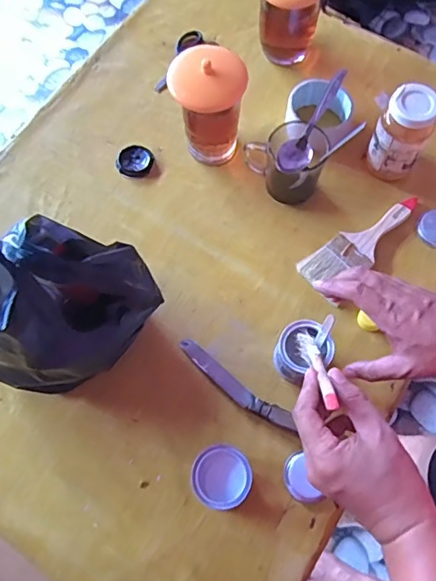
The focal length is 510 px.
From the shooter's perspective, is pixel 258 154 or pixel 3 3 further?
pixel 3 3

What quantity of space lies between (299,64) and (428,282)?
0.362 meters

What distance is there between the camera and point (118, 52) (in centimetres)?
73.8

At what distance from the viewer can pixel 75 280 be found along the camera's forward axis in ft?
1.330

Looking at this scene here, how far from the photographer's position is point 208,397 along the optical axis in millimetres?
563

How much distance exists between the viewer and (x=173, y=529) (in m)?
0.515

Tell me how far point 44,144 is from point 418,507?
0.602m

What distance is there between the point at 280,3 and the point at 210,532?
2.021 ft

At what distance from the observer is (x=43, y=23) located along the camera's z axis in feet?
5.646

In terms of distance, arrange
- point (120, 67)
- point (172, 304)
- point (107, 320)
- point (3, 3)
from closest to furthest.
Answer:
point (107, 320)
point (172, 304)
point (120, 67)
point (3, 3)

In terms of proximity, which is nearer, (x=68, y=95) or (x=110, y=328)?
(x=110, y=328)

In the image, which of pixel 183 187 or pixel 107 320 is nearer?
pixel 107 320

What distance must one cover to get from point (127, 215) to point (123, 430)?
264mm

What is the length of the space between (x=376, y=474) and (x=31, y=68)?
5.558 ft

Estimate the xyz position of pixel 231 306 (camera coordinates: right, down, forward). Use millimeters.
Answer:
(16, 20, 602)

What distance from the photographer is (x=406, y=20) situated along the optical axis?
171.3 cm

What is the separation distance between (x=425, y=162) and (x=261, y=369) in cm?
35.9

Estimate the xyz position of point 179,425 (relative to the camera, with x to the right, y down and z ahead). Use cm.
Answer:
(-4.2, 14.7, 55.4)

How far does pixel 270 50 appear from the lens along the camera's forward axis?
0.723 meters

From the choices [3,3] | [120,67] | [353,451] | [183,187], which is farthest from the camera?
[3,3]

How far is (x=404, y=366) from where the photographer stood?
0.470 meters

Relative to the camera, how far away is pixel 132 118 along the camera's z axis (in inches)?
27.61

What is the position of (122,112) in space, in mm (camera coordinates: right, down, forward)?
(-133, -249, 707)
